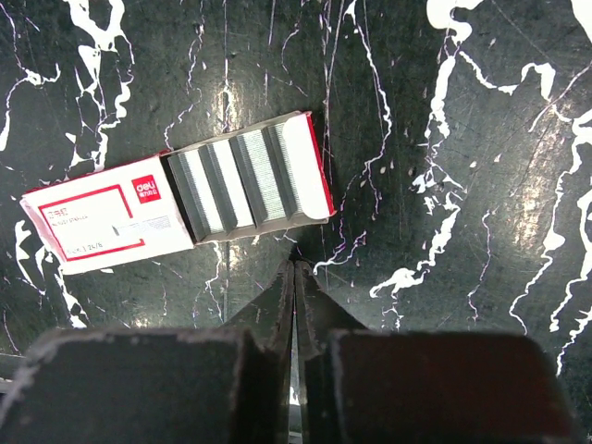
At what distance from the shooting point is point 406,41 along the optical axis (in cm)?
11.9

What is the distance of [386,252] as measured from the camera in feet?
0.481

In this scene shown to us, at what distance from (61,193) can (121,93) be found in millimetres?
48

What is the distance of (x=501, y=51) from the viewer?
0.116 meters

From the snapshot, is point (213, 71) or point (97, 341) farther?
point (213, 71)

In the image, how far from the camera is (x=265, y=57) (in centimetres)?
12.8

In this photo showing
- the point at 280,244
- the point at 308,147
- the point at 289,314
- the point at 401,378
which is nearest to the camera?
the point at 401,378

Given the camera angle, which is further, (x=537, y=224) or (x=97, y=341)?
(x=537, y=224)

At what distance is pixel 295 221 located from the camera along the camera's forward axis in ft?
0.465

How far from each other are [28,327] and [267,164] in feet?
0.542

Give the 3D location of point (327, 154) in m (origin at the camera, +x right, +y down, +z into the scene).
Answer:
(0.011, -0.027, 0.136)

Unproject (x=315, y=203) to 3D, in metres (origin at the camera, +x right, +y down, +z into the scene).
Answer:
(0.006, -0.008, 0.133)

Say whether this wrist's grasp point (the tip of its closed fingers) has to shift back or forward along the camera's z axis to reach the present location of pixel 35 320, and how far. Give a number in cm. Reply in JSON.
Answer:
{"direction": "forward", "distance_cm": 4.1}

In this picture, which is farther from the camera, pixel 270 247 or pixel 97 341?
pixel 270 247

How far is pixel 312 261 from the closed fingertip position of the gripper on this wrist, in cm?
0.9

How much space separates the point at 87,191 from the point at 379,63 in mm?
122

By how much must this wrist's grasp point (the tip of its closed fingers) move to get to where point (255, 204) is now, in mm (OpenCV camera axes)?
(-16, -28, -6)

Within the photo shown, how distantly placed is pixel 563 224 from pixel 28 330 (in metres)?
0.258

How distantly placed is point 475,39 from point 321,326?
0.104 meters

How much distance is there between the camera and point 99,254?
0.154 meters

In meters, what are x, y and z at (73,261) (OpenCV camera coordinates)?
(-0.100, 0.016, 0.158)

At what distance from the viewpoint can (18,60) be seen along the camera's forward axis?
0.465 ft

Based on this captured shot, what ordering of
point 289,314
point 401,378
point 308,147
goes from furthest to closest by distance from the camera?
point 308,147 → point 289,314 → point 401,378

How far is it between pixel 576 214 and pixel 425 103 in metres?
0.069

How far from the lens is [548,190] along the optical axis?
0.129 metres

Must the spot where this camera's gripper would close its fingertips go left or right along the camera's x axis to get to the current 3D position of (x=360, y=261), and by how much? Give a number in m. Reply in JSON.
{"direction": "right", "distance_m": 0.027}

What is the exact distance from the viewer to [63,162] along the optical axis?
0.507 ft
